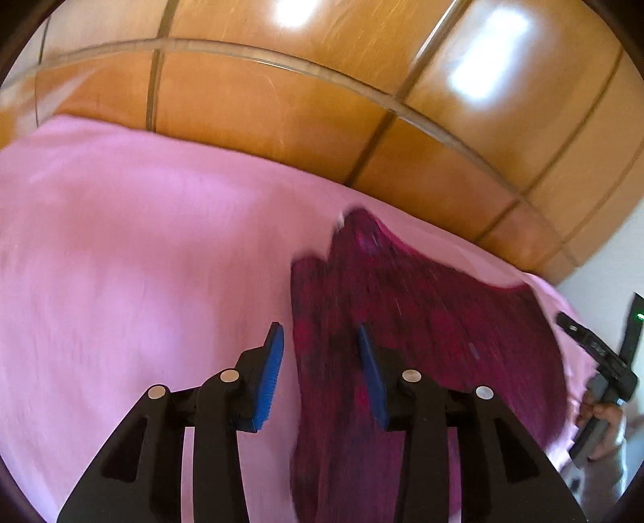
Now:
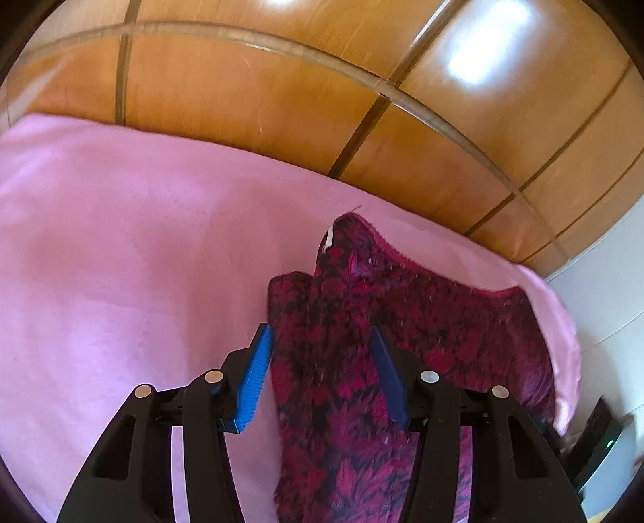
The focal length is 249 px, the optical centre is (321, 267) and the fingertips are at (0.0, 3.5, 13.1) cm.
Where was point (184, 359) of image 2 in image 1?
[212, 347]
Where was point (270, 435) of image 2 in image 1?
[292, 427]
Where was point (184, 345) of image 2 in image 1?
[212, 332]
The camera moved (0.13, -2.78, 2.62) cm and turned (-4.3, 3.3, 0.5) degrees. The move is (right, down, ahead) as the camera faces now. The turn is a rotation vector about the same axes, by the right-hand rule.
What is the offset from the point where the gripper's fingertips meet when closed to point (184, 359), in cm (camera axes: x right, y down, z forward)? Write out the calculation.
In image 1: (212, 347)
Lens distortion: too large to triangulate
Depth by eye: about 14.0 cm
Right of the camera: about -9.2 cm
Down from the camera: about 6.2 cm
Offset = (right, down, depth) - fingertips = (-9.2, 6.2, 14.0) - (0.0, 3.5, 13.1) = (-9.2, 2.7, 0.9) cm
Would the fingertips close on that exact spot? no
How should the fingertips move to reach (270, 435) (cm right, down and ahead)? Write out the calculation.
In image 1: (292, 427)
Lens distortion: too large to triangulate
Depth by eye: about 13.8 cm
Right of the camera: about -3.5 cm
Down from the camera: about 11.4 cm
Offset = (right, down, depth) - fingertips = (-3.5, 11.4, 13.8) - (0.0, 3.5, 13.1) = (-3.5, 7.9, 0.7) cm
Would the fingertips close on that exact spot? no
